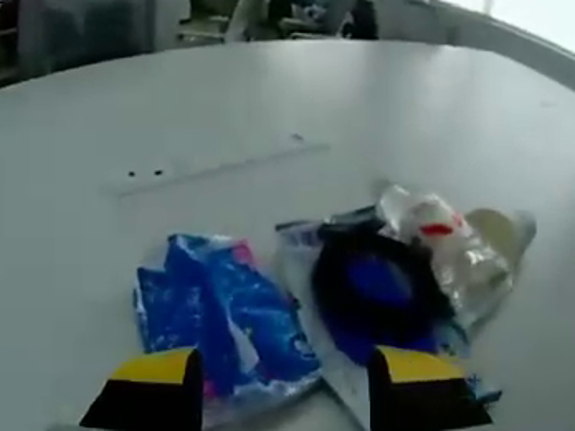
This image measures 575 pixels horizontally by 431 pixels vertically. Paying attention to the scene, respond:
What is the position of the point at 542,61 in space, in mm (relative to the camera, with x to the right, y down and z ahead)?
(1600, -925, 1602)

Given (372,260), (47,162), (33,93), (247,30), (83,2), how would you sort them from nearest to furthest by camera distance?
(372,260) < (47,162) < (33,93) < (83,2) < (247,30)

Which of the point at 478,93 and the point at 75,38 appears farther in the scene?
the point at 75,38

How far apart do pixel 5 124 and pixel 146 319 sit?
57.4 cm

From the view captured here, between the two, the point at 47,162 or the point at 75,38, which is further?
the point at 75,38

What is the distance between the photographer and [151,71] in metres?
0.685

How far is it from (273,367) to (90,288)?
181 millimetres

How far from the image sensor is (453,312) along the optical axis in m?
0.260

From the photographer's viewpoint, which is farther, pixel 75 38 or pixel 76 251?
pixel 75 38

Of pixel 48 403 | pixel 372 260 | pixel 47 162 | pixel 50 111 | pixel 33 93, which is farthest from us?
pixel 33 93

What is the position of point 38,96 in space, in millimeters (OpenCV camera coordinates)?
(-556, -247, 600)

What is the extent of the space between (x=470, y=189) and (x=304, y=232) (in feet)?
0.792

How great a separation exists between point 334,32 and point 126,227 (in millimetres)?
2332

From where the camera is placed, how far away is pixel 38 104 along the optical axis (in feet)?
1.864

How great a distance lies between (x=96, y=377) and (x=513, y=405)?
31.3 cm

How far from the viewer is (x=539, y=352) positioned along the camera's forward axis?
0.754 feet

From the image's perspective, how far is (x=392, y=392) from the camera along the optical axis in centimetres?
8.2

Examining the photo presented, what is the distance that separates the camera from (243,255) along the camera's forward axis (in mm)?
271

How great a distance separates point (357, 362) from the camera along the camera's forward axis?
0.231m

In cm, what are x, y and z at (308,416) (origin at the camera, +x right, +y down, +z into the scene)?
(1.2, 13.6, 20.7)

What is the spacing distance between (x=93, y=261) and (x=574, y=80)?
237.3cm

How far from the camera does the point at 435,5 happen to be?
2177 millimetres

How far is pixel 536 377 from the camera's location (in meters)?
0.213
